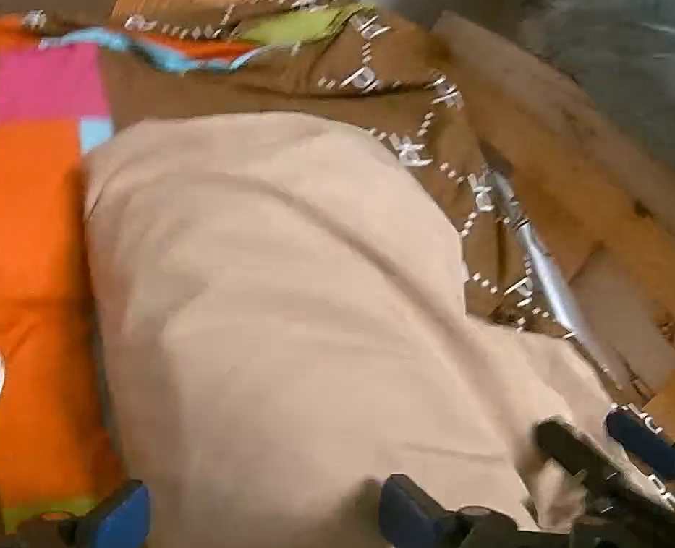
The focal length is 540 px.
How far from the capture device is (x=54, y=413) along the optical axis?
0.212m

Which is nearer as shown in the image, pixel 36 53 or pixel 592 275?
pixel 36 53

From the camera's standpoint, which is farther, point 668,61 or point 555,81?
point 555,81

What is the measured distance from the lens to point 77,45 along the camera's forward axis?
1.318ft

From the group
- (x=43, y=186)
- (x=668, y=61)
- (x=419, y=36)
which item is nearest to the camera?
(x=43, y=186)

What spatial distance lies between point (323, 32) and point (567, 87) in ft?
0.911

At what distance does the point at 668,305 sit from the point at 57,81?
559 millimetres

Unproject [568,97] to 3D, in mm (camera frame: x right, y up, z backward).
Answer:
(260, 205, -547)

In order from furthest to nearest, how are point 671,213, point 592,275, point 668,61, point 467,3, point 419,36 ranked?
point 467,3
point 419,36
point 592,275
point 671,213
point 668,61

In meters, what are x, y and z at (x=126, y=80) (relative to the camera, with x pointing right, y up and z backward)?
(-0.165, 0.164, -0.398)

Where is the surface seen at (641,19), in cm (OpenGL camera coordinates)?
(27.9, 24.1, -39.6)

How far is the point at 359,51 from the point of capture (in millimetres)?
466

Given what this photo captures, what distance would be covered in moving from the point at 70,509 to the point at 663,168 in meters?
0.553

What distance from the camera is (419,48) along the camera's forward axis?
63.3cm

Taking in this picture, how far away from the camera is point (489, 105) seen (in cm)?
59.2

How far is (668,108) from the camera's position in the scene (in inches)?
16.00

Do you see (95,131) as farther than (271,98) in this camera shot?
No

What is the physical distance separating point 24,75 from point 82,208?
168 millimetres

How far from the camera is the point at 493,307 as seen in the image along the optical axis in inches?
16.09

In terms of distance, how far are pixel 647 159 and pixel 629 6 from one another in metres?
0.154

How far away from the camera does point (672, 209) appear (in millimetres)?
449

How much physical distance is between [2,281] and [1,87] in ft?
0.642

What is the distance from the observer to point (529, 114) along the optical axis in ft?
1.882
